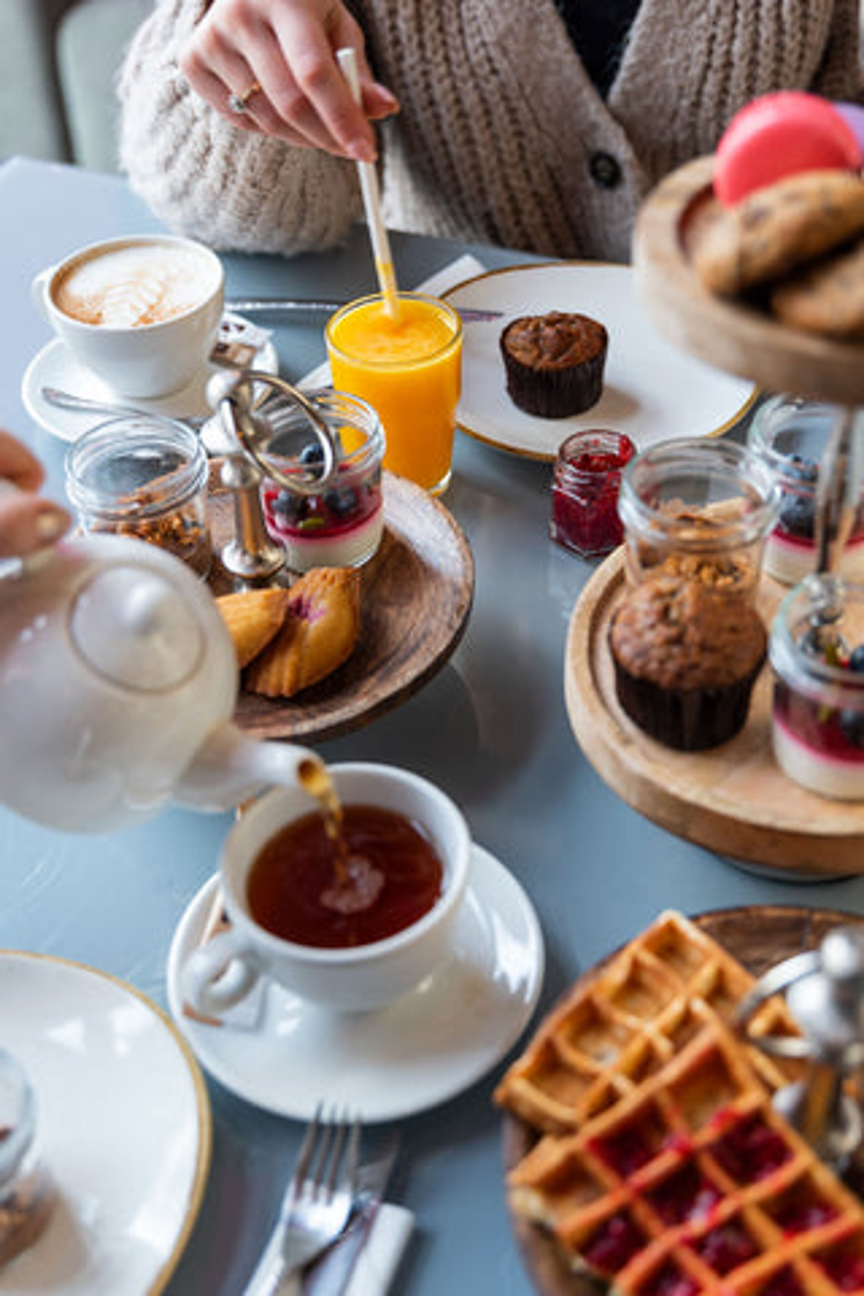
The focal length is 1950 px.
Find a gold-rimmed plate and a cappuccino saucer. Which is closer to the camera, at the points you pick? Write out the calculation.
Gold-rimmed plate: pixel (630, 368), depth ≈ 114.3 cm
Cappuccino saucer: pixel (390, 1035), depth ≈ 78.8 cm
Compare the depths: 78.8 < 114.3
Answer: cappuccino saucer
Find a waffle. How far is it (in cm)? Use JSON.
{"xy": [635, 1027], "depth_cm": 74.7}
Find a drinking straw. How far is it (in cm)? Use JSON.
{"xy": [373, 201], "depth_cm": 104.4}
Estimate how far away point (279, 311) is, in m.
1.221
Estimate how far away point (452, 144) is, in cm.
133.7
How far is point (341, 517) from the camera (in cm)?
97.7
